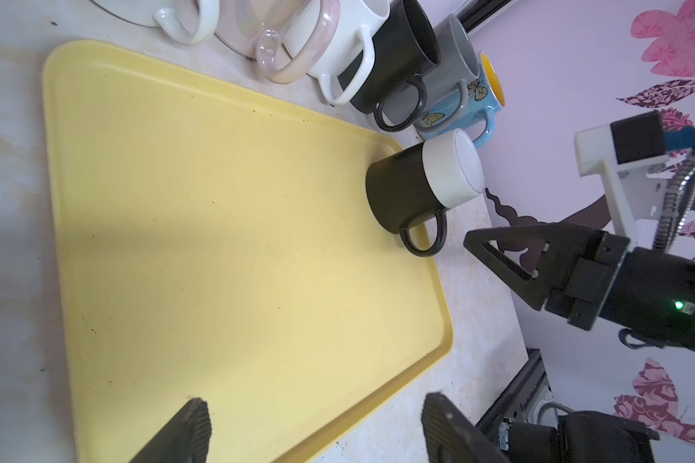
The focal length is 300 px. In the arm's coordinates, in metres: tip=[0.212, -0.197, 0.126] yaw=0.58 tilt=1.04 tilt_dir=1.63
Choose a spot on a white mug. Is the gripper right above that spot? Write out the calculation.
White mug: pixel (148, 8)
Where the gripper would land: (184, 399)
Gap right in the image ≈ -0.066 m
Gap up in the image ≈ 0.231 m
Image right, in the arm's axes = (cos(yaw), sin(yaw)) = (cos(0.58), sin(0.58)) = (0.836, 0.548)
Image up, in the arm's axes = (-sin(yaw), cos(yaw)) = (-0.548, 0.836)
Move = gap right · image right + gap up · image up = -0.066 · (0.836, 0.548) + 0.231 · (-0.548, 0.836) = (-0.182, 0.157) m
New position = tip + move = (0.212, -0.197) + (-0.182, 0.157) = (0.030, -0.040) m
Distance to move = √((-0.182)² + 0.157²) = 0.240 m
Lined up (within 0.02 m)? 0.240 ≥ 0.02, so no
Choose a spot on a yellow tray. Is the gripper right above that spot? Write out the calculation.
Yellow tray: pixel (243, 294)
Where the gripper would land: (184, 399)
Gap right in the image ≈ 0.031 m
Gap up in the image ≈ 0.063 m
Image right, in the arm's axes = (cos(yaw), sin(yaw)) = (cos(0.58), sin(0.58)) = (0.836, 0.548)
Image up, in the arm's axes = (-sin(yaw), cos(yaw)) = (-0.548, 0.836)
Move = gap right · image right + gap up · image up = 0.031 · (0.836, 0.548) + 0.063 · (-0.548, 0.836) = (-0.009, 0.070) m
New position = tip + move = (0.212, -0.197) + (-0.009, 0.070) = (0.203, -0.127) m
Distance to move = √((-0.009)² + 0.070²) = 0.071 m
Lined up (within 0.02 m)? 0.071 ≥ 0.02, so no
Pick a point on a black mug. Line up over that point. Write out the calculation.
Black mug: pixel (403, 40)
Where the gripper would land: (184, 399)
Gap right in the image ≈ 0.144 m
Gap up in the image ≈ 0.313 m
Image right, in the arm's axes = (cos(yaw), sin(yaw)) = (cos(0.58), sin(0.58)) = (0.836, 0.548)
Image up, in the arm's axes = (-sin(yaw), cos(yaw)) = (-0.548, 0.836)
Move = gap right · image right + gap up · image up = 0.144 · (0.836, 0.548) + 0.313 · (-0.548, 0.836) = (-0.051, 0.341) m
New position = tip + move = (0.212, -0.197) + (-0.051, 0.341) = (0.161, 0.144) m
Distance to move = √((-0.051)² + 0.341²) = 0.345 m
Lined up already (within 0.02 m)? 0.345 ≥ 0.02, so no
